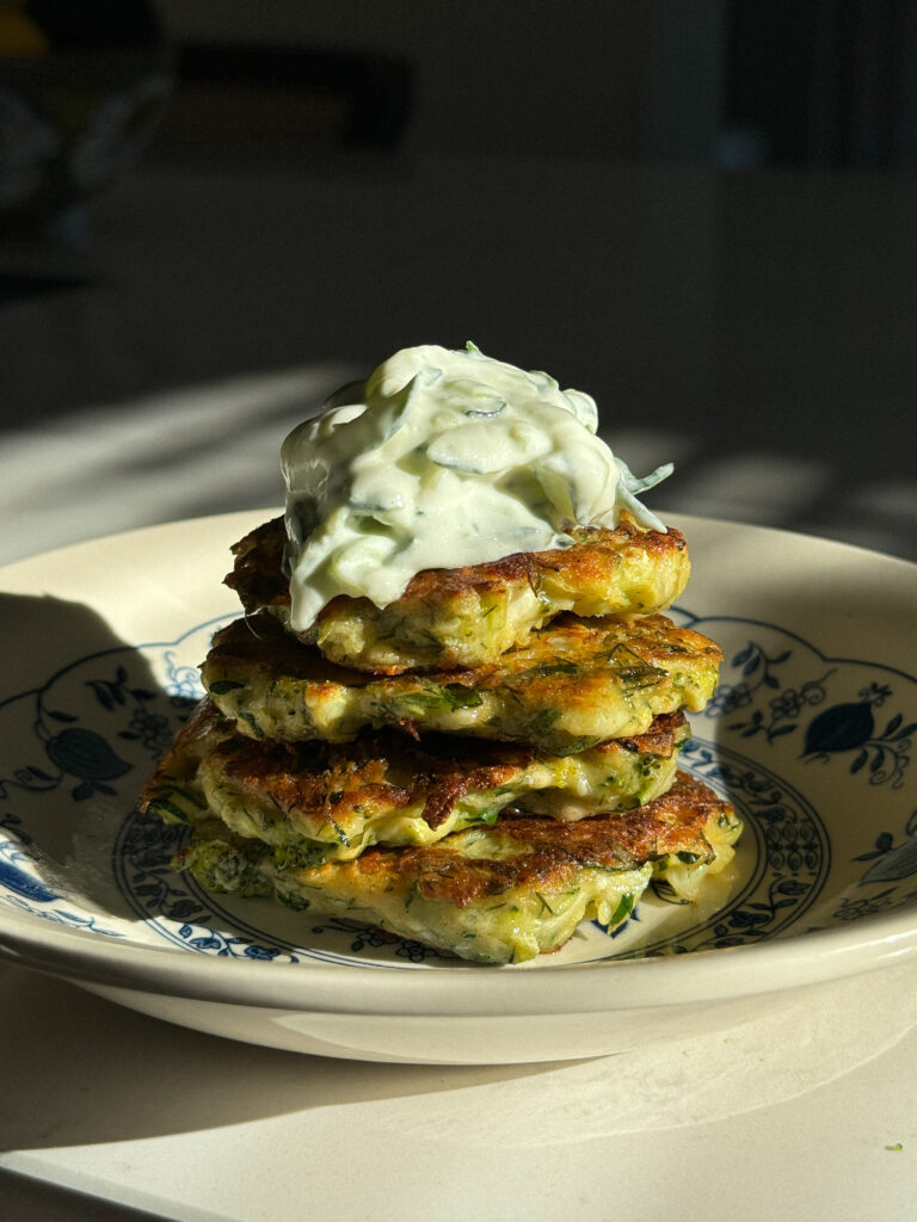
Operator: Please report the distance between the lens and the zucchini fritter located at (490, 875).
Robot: 35.3 cm
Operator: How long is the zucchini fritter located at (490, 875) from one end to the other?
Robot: 9.0 cm
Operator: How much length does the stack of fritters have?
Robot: 9.2 cm
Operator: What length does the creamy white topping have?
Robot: 6.3 cm
